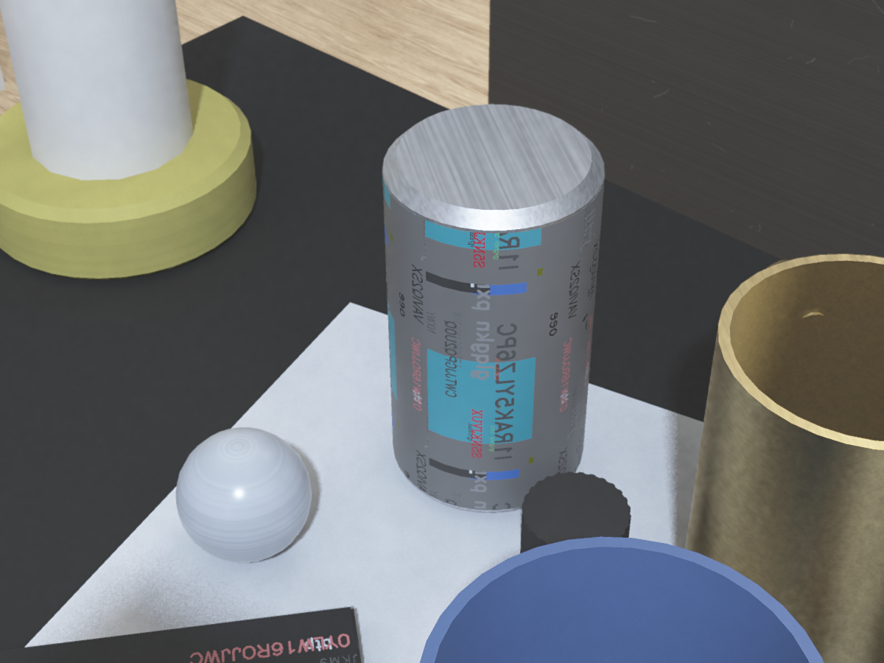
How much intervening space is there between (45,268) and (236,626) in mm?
211

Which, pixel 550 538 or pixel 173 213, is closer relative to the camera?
pixel 550 538

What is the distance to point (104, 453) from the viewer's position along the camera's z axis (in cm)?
50.7

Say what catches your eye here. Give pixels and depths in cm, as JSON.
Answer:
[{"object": "ball", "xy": [243, 495], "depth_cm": 43.9}, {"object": "can", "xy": [490, 300], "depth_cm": 42.0}]

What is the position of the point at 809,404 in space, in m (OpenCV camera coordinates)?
(0.110, 0.022, 0.433)

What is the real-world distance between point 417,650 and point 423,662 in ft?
0.47

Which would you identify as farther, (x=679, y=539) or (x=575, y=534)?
(x=679, y=539)

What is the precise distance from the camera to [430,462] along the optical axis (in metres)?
0.47

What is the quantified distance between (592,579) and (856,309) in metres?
0.13

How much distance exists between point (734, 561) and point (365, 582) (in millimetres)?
126

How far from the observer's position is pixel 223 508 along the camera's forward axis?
1.439 feet

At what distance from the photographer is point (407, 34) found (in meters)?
2.04

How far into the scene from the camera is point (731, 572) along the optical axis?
317mm

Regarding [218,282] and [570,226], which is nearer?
[570,226]

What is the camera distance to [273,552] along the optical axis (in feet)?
1.48

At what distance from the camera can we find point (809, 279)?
0.40 metres

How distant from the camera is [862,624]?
0.38 m

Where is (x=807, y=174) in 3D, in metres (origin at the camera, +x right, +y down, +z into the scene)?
(0.212, -0.091, 0.836)
